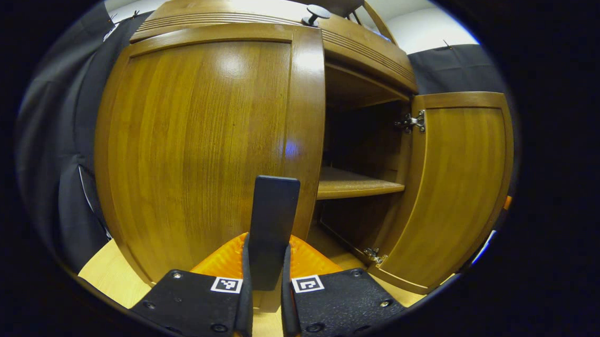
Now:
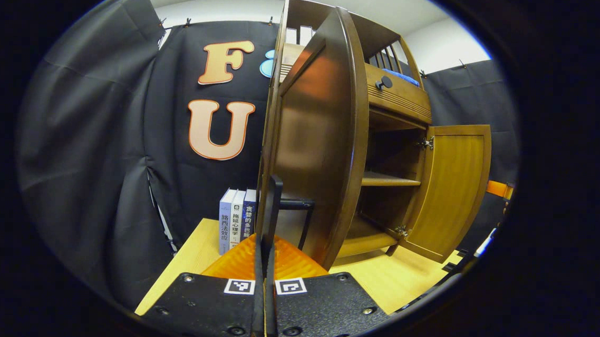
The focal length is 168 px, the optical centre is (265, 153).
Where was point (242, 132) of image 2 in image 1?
hidden
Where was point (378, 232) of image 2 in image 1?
[345, 252]
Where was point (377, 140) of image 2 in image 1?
[338, 125]
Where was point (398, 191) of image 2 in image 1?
[369, 200]
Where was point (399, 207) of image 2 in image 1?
[370, 224]
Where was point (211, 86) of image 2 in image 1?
hidden
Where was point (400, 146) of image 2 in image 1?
[370, 129]
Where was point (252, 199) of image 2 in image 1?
hidden
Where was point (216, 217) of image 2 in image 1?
hidden
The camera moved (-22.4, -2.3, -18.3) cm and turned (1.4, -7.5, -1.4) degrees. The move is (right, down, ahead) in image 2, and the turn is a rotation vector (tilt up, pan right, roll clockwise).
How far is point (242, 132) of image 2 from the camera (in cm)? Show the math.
In image 1: hidden, so can't triangulate
Depth by eye ≈ 77.0 cm
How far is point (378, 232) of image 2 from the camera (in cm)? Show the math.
In image 1: (345, 252)
Lens distortion: too large to triangulate
Depth by eye ≈ 54.2 cm
